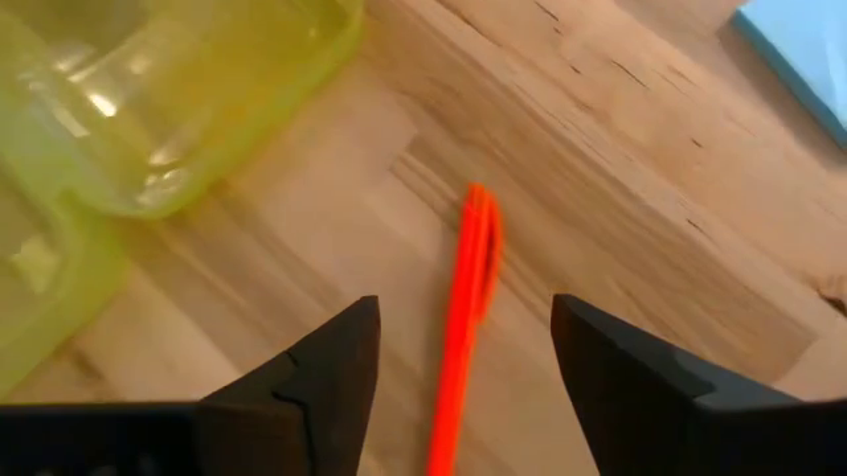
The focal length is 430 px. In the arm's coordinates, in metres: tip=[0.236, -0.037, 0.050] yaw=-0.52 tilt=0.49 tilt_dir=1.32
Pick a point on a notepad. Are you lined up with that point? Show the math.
Notepad: pixel (796, 28)
Spot straight below the gripper: (479, 302)
Offset right in the picture: about 0.123 m
Offset up in the picture: about 0.107 m
Picture right, in the arm's axes = (cos(yaw), sin(yaw)) = (cos(-0.52), sin(-0.52)) = (0.868, -0.497)
Picture up, in the arm's axes = (-sin(yaw), cos(yaw)) = (0.497, 0.868)
Move = offset right * picture right + offset up * picture up = 0.123 * (0.868, -0.497) + 0.107 * (0.497, 0.868) = (0.160, 0.032) m
Target = tip + move = (0.236, -0.037) + (0.160, 0.032) = (0.396, -0.005) m
Distance to move = sqrt(0.160^2 + 0.032^2) = 0.163 m
Lined up (within 0.02 m)? 0.163 >= 0.02, so no
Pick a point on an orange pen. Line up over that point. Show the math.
Orange pen: pixel (481, 233)
Spot straight below the gripper: (479, 302)
Offset right in the picture: about 0.000 m
Offset up in the picture: about 0.028 m
Picture right, in the arm's axes = (cos(yaw), sin(yaw)) = (cos(-0.52), sin(-0.52)) = (0.868, -0.497)
Picture up, in the arm's axes = (-sin(yaw), cos(yaw)) = (0.497, 0.868)
Move = offset right * picture right + offset up * picture up = 0.000 * (0.868, -0.497) + 0.028 * (0.497, 0.868) = (0.014, 0.024) m
Target = tip + move = (0.236, -0.037) + (0.014, 0.024) = (0.250, -0.013) m
Distance to move = sqrt(0.014^2 + 0.024^2) = 0.028 m
Lined up to begin with (within 0.02 m)? 0.028 >= 0.02, so no
